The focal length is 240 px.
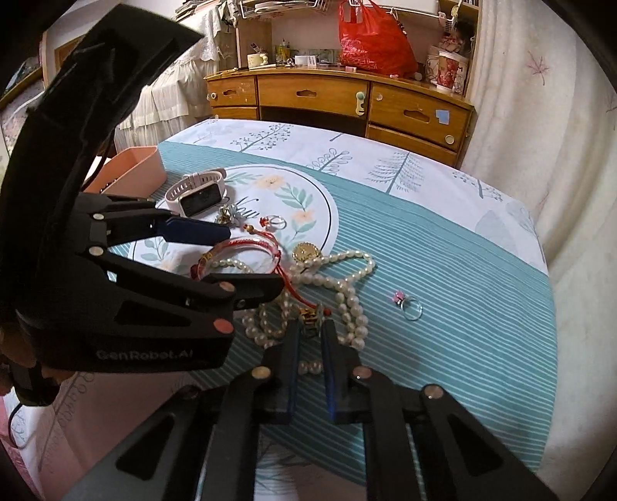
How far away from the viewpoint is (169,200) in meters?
0.209

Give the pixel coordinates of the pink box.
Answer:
(135, 166)

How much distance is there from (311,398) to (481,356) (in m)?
0.117

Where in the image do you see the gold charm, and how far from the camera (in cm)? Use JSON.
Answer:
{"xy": [311, 318], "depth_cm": 13.8}

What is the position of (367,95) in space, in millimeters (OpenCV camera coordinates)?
(195, -576, 632)

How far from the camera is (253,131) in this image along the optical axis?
350 millimetres

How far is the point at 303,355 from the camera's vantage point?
12.8 cm

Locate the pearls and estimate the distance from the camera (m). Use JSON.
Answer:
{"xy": [347, 293], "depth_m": 0.150}

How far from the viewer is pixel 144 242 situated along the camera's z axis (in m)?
0.188

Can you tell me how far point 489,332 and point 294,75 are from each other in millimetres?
972

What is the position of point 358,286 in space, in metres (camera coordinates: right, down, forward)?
(0.033, 0.015, 0.158)

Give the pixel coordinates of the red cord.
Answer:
(299,297)

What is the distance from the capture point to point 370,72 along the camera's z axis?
68.8 centimetres

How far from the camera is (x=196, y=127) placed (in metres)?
0.402

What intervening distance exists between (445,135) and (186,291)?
0.830 meters

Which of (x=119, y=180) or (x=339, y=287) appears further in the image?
(x=119, y=180)

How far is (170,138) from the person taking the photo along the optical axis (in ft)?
1.244

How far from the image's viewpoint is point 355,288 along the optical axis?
0.515ft

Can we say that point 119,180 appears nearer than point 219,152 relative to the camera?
Yes

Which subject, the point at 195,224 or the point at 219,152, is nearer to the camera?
the point at 195,224

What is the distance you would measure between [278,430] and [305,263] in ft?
0.360
